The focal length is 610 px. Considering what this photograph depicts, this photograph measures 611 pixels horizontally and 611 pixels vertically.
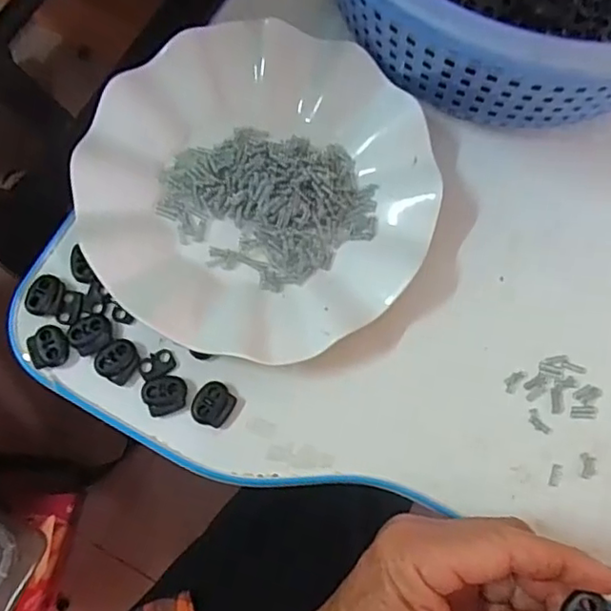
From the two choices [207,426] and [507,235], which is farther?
[507,235]

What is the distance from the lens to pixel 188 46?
1.111 feet

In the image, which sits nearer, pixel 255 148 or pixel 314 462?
pixel 314 462

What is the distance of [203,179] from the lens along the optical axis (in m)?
0.328

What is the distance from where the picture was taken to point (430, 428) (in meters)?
0.301

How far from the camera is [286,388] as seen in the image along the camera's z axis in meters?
0.305

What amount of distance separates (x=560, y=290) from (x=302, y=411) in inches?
6.01

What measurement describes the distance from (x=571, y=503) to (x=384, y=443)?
3.73 inches

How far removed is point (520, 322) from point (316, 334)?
0.112 metres

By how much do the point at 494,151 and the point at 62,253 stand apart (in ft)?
0.802

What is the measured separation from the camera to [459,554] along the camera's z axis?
24.2 centimetres

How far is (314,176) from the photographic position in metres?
0.323

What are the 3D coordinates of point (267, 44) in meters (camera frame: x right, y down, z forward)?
(-0.021, -0.146, 0.345)

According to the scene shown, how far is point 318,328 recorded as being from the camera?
0.963 ft

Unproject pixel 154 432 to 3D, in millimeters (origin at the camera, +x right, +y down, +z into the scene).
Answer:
(-74, 62, 298)

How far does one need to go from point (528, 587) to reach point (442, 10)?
242mm

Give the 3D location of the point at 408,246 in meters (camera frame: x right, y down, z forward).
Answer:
(0.052, -0.030, 0.312)

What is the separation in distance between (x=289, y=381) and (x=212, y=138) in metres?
0.144

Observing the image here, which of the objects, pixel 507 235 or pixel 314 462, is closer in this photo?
pixel 314 462

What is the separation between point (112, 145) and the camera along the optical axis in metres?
0.325

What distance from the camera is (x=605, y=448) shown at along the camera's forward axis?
0.995ft
